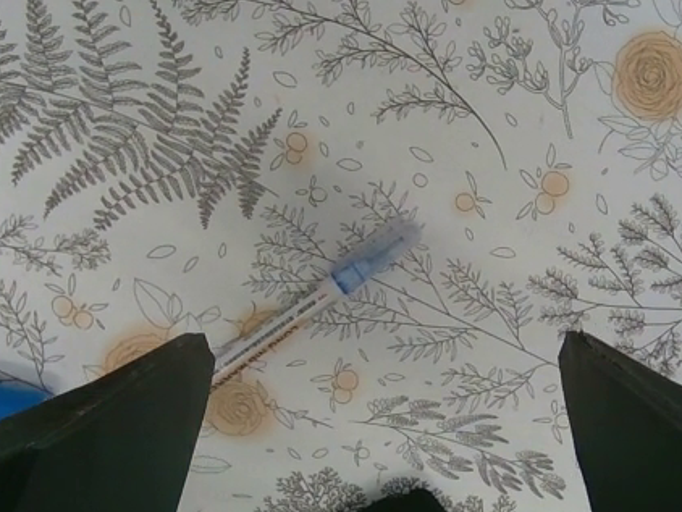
### Looking at this photo, what's the depth of the spot at (204, 386), in cm? Leave out the unit.
14.8

### The spot at (650, 335) and the spot at (199, 344): which of them is farther from the lens?
spot at (650, 335)

### Please compute the straight-line distance between the spot at (199, 344) and the spot at (650, 335). (Unit: cm) Leave out the unit.
23.4

### What depth does the camera see the spot at (252, 214) at, in cm? Leave out the unit.
28.2

### Say whether the spot at (5, 131) is located less than 10 cm from the camera that shot this. Yes or no?
no

